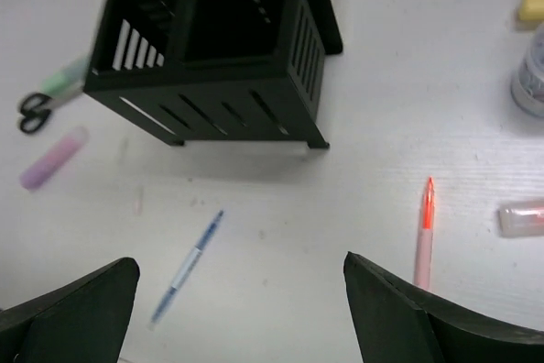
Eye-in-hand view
1. From the camera's view, is it false that the orange pen seen at column 427, row 228 is to the right of the gripper?
no
2. Which side, left or right, should the arm veer to deliberately nudge the orange pen seen at column 427, row 228?
right
